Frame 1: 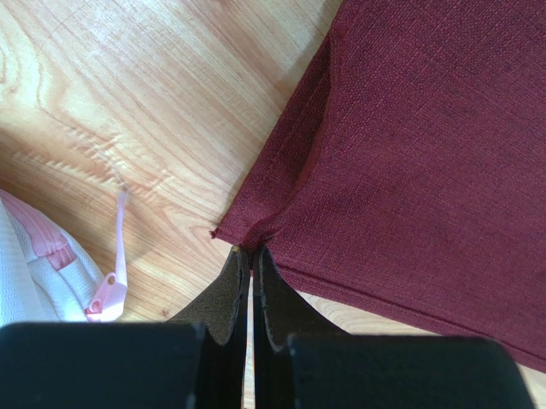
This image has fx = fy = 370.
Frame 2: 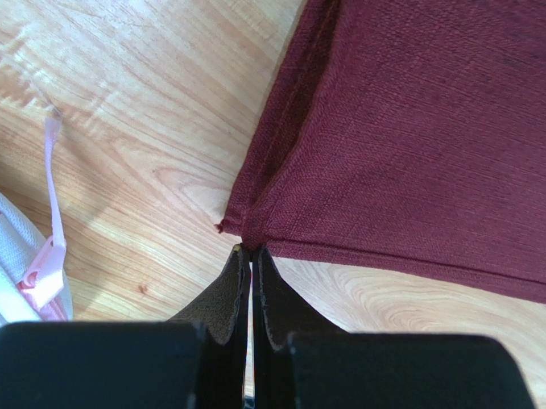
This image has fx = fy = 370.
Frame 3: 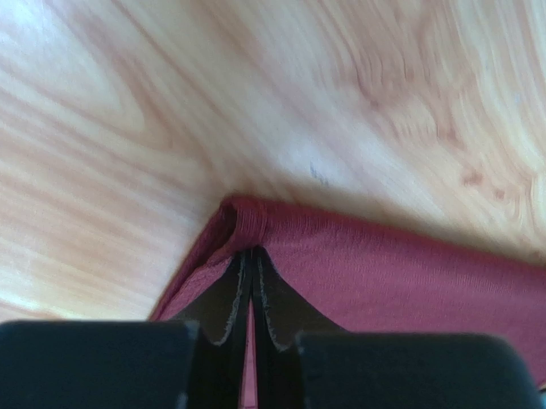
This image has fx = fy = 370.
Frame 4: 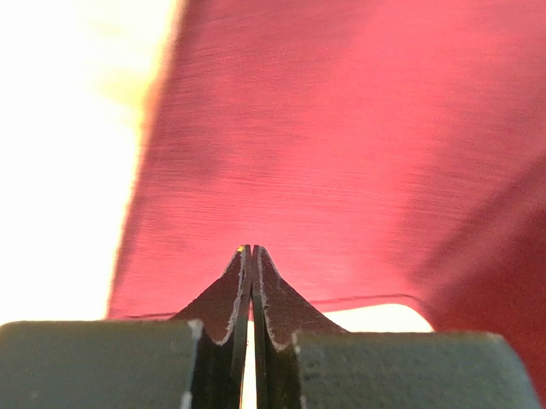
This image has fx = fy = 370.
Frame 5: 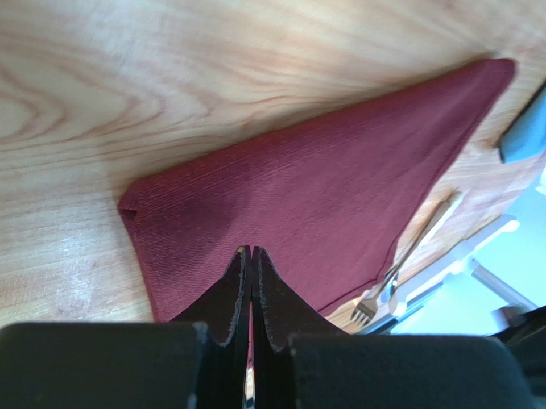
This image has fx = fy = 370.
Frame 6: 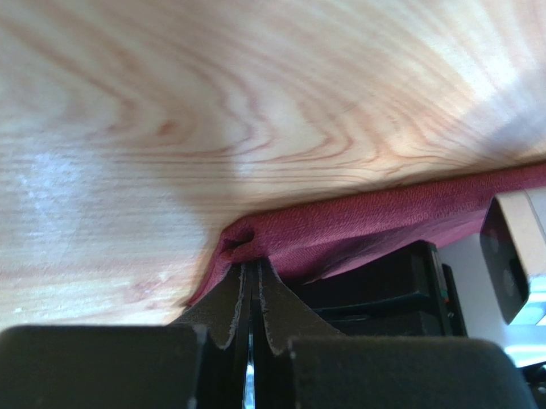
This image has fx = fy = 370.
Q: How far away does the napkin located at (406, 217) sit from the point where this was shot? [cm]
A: 15.3
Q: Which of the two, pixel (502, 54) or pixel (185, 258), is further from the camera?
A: pixel (185, 258)
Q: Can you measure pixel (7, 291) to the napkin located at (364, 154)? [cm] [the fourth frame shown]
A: 18.4
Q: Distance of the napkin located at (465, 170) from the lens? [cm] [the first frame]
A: 17.6
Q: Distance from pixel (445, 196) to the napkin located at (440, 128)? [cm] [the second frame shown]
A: 3.6
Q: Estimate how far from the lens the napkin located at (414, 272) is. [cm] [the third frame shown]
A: 19.2
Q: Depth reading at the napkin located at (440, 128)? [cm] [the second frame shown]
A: 13.9
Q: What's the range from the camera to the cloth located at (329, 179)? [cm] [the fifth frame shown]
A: 20.6
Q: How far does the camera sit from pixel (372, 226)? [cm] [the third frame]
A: 15.8
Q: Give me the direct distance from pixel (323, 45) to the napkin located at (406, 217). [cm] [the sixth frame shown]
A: 10.0
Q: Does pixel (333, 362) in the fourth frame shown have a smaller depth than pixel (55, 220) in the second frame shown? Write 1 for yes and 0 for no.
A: 1
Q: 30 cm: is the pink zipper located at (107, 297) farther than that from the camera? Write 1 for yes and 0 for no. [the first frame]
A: 0
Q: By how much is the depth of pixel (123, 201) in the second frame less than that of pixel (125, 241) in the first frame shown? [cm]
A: 4.2
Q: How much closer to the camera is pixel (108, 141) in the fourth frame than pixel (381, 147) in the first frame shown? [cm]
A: 2.7
